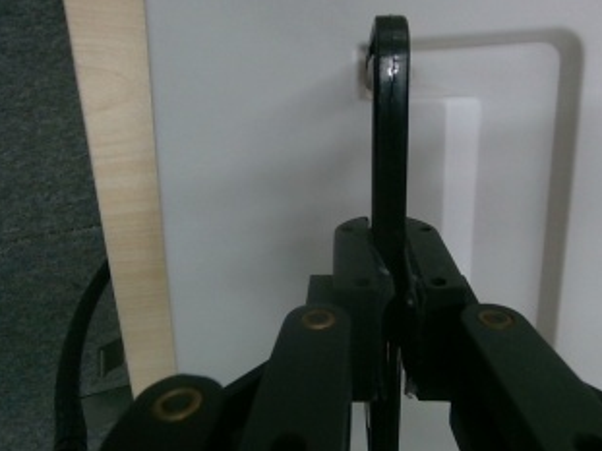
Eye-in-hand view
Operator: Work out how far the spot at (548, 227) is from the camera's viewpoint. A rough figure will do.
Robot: 18 cm.
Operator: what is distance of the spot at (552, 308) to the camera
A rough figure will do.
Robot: 19 cm.
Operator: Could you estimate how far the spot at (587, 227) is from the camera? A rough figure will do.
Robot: 18 cm.
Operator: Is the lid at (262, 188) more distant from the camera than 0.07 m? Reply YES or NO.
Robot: YES.
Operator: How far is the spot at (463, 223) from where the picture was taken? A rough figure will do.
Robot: 19 cm.
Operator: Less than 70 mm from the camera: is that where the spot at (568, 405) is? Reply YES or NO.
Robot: YES.
